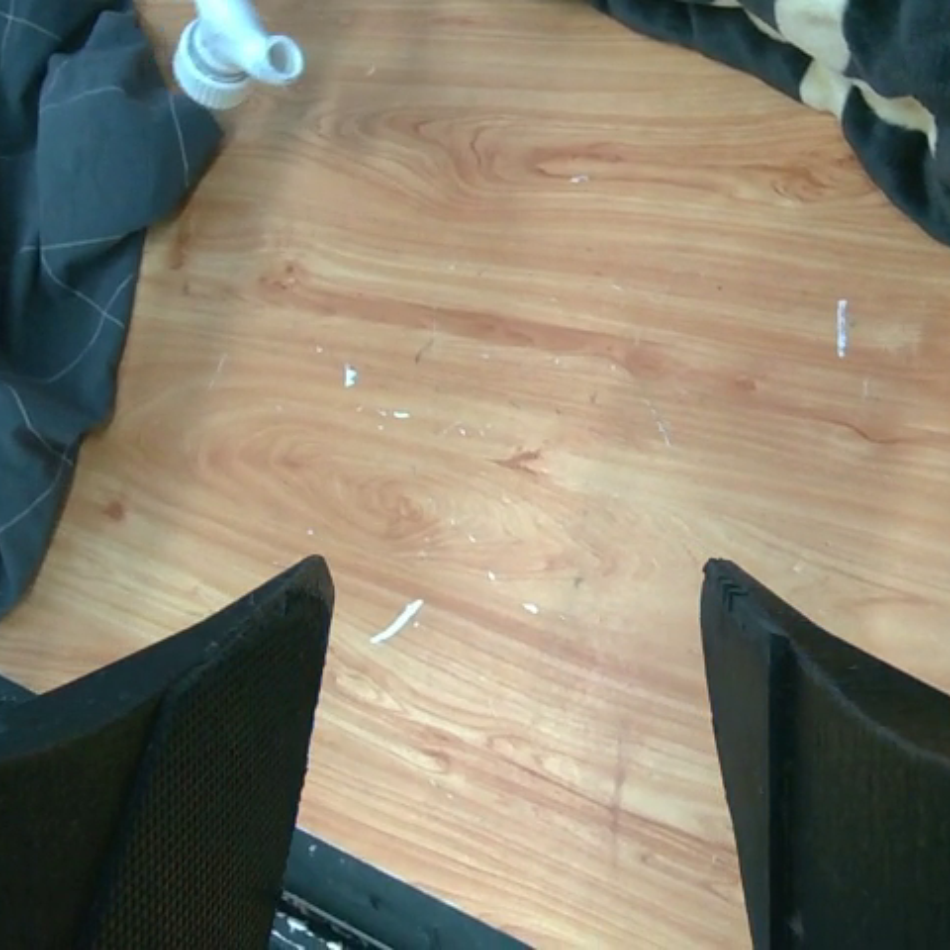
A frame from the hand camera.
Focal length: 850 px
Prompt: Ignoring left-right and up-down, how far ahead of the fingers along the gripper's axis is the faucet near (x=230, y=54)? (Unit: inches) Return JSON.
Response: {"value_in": 12.3}

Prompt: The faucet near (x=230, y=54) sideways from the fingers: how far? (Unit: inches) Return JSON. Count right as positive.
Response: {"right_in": -5.6}

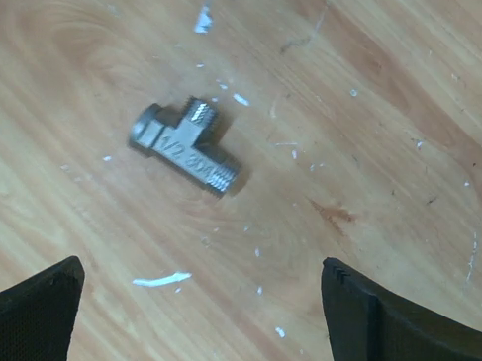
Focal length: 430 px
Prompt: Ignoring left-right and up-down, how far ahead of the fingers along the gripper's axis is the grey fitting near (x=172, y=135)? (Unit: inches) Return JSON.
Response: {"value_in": 3.0}

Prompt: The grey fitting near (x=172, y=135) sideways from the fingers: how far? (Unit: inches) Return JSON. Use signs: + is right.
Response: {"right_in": -0.6}

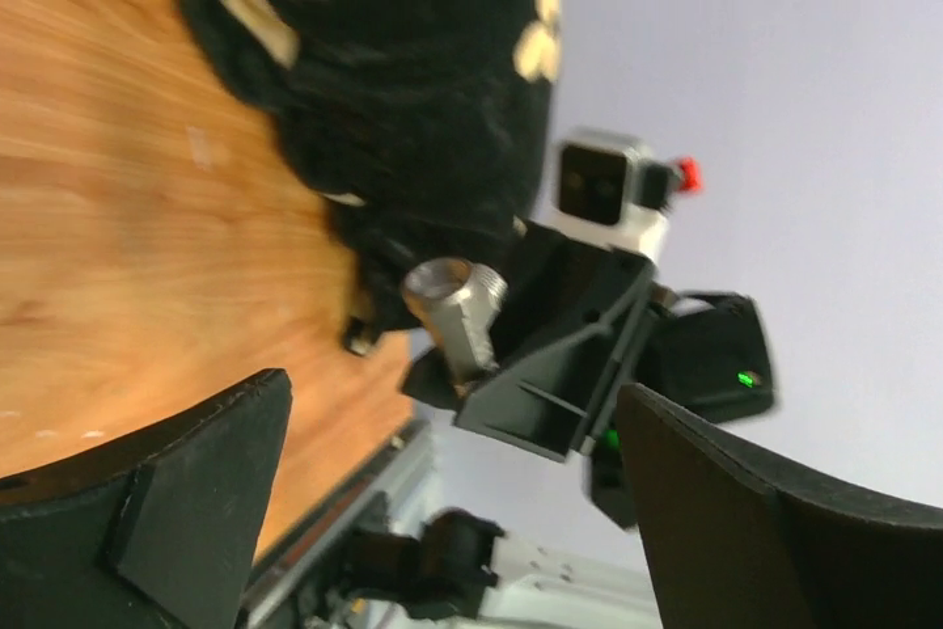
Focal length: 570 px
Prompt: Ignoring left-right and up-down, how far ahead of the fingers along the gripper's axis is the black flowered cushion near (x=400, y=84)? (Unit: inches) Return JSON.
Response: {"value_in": 11.1}

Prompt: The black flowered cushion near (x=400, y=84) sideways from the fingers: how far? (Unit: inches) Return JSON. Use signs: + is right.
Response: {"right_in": -1.6}

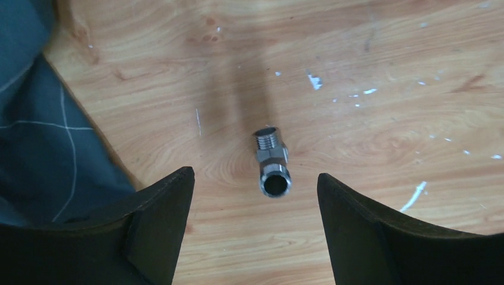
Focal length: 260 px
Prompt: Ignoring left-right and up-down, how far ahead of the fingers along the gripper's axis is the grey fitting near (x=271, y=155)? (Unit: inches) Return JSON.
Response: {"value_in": 1.0}

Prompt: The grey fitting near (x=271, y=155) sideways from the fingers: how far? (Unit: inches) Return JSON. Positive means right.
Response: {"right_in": 0.4}

